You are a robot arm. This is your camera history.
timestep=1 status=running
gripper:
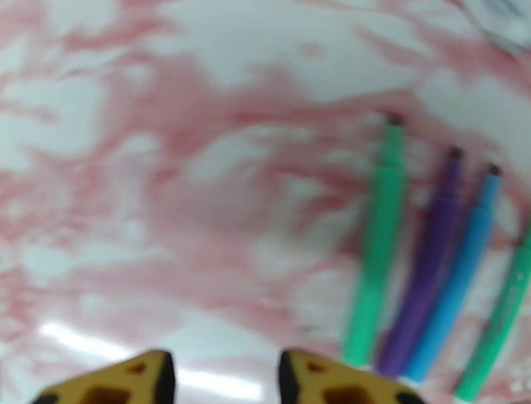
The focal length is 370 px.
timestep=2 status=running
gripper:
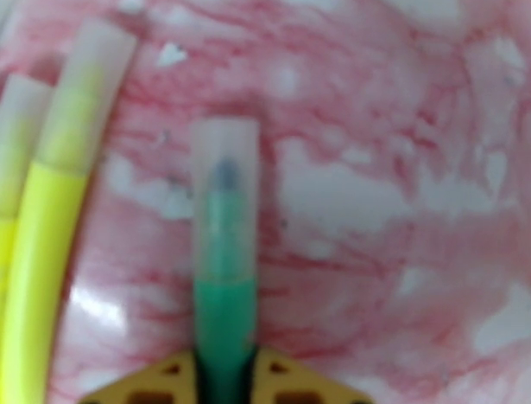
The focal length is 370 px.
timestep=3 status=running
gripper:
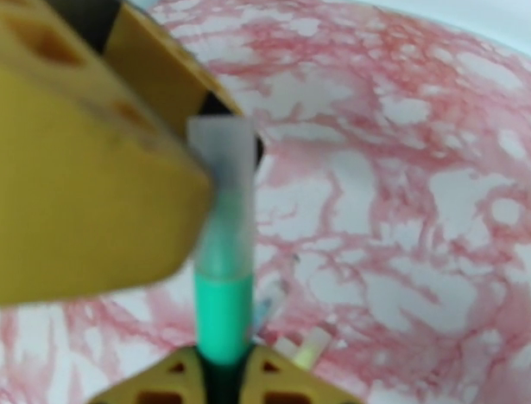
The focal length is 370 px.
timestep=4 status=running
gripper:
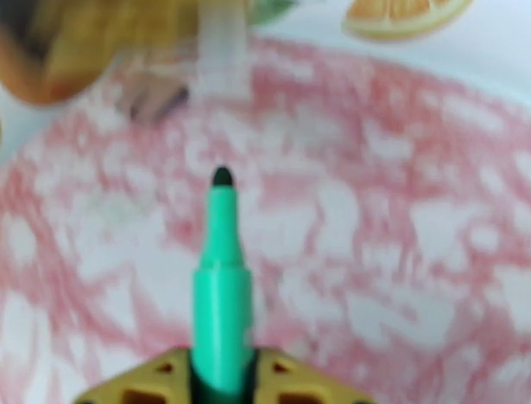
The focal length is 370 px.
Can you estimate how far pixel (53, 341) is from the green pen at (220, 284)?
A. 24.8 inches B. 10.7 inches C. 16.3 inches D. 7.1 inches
B
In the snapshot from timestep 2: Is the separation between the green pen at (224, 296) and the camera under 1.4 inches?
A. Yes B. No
B
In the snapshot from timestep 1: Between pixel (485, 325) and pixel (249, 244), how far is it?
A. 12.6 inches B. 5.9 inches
B
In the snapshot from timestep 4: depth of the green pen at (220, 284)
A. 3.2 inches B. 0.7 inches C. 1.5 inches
A
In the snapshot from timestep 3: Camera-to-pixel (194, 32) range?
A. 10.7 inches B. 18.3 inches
B
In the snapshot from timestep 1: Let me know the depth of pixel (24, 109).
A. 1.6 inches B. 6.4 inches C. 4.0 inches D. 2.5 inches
B
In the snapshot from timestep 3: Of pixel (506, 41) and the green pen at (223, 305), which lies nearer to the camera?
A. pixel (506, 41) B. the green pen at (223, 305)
B
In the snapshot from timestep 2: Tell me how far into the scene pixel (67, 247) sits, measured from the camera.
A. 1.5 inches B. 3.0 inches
B
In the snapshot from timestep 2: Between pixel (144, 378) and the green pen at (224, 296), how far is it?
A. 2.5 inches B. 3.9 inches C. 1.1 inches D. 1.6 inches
C
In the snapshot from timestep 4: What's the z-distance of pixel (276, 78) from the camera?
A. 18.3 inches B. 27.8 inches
A
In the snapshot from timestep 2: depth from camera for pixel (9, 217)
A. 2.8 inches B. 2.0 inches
A
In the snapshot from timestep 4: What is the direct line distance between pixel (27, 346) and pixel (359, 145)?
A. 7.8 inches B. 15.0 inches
B
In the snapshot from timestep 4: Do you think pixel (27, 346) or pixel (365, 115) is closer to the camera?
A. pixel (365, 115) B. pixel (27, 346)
B
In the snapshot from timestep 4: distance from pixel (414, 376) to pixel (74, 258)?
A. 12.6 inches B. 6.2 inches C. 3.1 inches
A
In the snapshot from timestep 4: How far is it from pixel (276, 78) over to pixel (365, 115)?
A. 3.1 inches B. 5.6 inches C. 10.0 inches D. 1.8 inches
B
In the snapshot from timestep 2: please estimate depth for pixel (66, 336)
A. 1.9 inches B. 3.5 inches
B
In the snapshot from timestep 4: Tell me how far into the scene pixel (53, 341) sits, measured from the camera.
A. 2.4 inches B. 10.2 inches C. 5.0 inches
B
